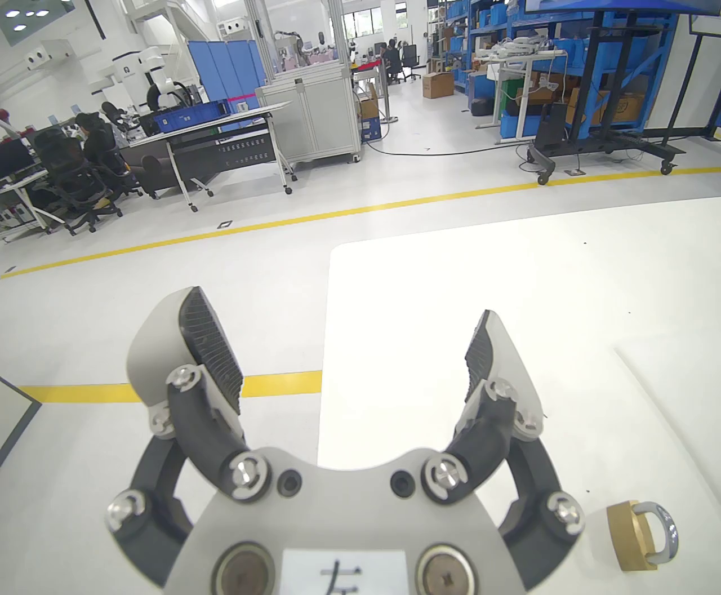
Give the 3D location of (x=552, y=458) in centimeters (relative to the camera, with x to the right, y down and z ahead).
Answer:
(18.1, 14.4, 22.7)

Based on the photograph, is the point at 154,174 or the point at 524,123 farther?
the point at 154,174

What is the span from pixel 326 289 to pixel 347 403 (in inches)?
50.71

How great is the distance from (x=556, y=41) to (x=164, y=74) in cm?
424.8

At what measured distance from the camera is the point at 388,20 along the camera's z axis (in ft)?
18.433

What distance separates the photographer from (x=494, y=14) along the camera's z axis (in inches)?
129.17

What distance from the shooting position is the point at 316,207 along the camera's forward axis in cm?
237.5

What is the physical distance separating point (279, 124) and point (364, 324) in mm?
3252

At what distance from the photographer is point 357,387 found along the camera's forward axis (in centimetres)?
30.7

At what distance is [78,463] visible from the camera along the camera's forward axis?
104.6 centimetres

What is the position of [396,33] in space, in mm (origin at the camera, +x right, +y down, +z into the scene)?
(1053, -6043, 5795)

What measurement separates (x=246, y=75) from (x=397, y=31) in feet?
11.797

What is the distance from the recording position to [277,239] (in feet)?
6.817

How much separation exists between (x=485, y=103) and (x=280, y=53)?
279.3 cm

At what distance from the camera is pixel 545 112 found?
74.11 inches

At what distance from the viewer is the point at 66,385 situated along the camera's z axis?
137.0 centimetres

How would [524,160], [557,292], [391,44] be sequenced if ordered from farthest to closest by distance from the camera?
[391,44] > [524,160] > [557,292]

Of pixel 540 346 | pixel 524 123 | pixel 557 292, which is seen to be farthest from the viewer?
pixel 524 123

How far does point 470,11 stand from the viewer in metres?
4.048

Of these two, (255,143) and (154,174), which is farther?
(154,174)

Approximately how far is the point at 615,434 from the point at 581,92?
2.708 meters

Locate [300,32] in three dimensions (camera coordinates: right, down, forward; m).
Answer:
(-0.506, -2.687, 2.570)
